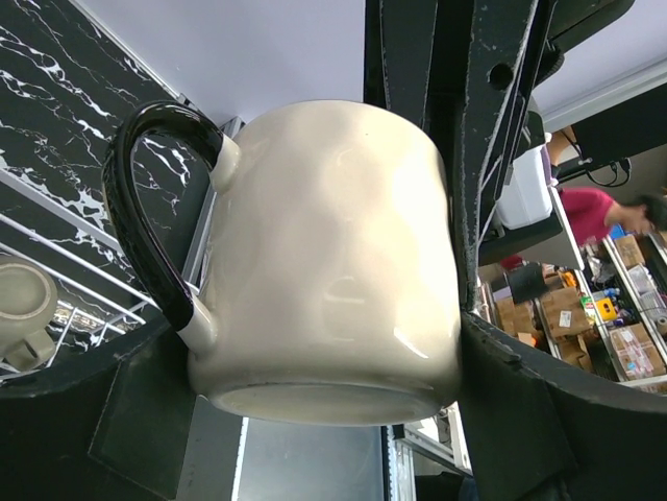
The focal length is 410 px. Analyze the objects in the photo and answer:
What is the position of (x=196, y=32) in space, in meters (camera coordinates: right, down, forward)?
(-0.203, -0.325, 0.591)

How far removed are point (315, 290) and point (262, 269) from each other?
0.015 m

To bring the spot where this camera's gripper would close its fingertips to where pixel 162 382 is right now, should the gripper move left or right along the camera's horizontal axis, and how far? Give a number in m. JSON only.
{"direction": "left", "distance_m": 0.044}

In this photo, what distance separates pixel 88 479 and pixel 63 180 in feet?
1.366

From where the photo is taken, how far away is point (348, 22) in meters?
0.584

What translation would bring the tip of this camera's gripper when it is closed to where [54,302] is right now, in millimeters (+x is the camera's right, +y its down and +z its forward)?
(-202, 15, 142)

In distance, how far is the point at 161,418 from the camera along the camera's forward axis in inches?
4.30

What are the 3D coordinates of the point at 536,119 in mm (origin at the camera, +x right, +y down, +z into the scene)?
(142, -95, 285)

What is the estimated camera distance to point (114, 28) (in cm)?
54.4

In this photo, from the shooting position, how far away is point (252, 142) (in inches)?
5.01

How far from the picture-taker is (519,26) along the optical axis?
0.138 m

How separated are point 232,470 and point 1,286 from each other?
0.306 meters

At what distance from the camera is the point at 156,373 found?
10.6 cm

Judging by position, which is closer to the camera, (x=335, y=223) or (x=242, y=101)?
(x=335, y=223)

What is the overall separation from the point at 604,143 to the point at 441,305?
34.22 inches

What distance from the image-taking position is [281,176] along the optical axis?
115 millimetres

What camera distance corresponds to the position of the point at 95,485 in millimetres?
80

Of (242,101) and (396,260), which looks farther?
(242,101)

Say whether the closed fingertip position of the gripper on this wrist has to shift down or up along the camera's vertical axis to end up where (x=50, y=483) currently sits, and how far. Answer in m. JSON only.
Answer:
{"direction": "down", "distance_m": 0.020}

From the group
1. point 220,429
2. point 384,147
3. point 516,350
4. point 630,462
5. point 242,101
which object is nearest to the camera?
point 630,462

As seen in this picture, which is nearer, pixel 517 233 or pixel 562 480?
pixel 562 480

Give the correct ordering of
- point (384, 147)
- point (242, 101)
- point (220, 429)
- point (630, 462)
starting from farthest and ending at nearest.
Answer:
point (242, 101)
point (220, 429)
point (384, 147)
point (630, 462)

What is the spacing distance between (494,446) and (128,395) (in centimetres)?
9.4

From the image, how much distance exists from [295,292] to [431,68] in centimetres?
11.4

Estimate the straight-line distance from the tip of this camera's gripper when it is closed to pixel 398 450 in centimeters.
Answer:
71.6

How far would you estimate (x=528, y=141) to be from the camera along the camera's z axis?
0.983 feet

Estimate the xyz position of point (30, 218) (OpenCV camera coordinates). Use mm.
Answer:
(-278, -33, 368)
